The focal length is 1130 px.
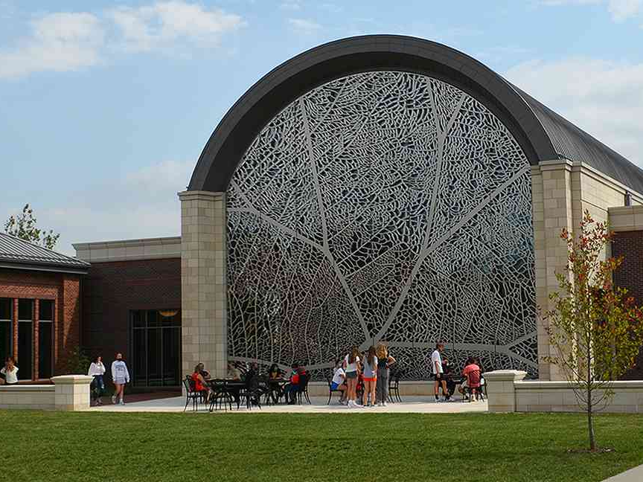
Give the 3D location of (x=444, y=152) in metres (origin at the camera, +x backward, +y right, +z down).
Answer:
(-29.95, 3.27, -2.34)

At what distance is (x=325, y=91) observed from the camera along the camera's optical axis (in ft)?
105

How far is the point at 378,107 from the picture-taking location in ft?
102

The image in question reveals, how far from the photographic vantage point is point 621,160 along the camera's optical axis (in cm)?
4165

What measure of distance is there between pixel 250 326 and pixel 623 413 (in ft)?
46.0

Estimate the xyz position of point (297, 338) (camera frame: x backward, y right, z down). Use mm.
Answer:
(-31823, -677, 2732)

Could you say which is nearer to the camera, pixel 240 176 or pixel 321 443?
pixel 321 443

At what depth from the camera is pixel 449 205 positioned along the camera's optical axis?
2973 centimetres

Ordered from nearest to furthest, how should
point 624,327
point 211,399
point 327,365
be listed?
point 624,327 < point 211,399 < point 327,365

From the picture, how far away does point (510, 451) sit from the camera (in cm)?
1488

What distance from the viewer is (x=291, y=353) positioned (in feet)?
105

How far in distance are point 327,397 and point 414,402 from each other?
3.04 m

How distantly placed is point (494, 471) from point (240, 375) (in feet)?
65.0

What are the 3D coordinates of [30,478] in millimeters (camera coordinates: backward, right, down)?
(-13339, -3417, 2796)

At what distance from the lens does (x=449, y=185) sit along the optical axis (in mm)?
29758

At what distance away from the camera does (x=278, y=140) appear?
32642 millimetres

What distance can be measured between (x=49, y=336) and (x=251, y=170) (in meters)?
8.87

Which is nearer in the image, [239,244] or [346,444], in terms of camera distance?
[346,444]

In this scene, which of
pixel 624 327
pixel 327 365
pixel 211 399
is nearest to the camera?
pixel 624 327

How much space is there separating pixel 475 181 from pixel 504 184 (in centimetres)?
80

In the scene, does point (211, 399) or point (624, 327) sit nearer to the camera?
point (624, 327)

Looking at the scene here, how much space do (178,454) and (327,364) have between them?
15.9 m

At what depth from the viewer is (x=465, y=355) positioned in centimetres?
2946
